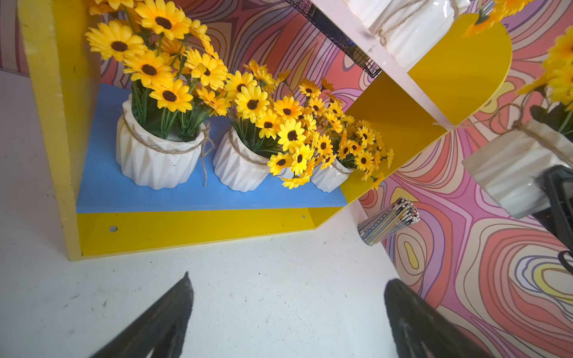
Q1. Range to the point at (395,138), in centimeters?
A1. 43.4 centimeters

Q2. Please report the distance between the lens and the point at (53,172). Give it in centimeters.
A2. 16.2 centimeters

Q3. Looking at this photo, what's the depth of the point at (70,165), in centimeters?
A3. 16.6 centimeters

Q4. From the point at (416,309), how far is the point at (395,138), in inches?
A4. 16.7 inches

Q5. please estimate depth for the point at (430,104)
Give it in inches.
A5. 11.0 inches

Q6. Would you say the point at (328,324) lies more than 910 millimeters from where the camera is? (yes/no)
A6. No

